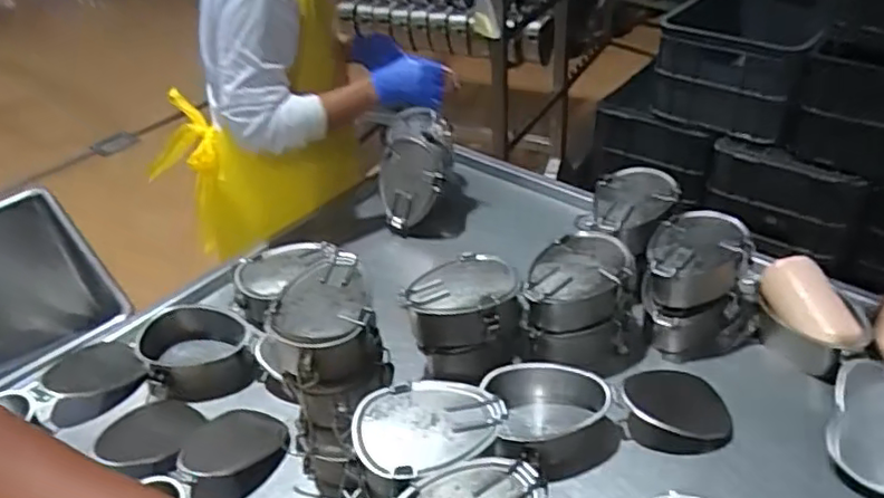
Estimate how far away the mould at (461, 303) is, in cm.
96.2
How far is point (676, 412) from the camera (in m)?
0.88
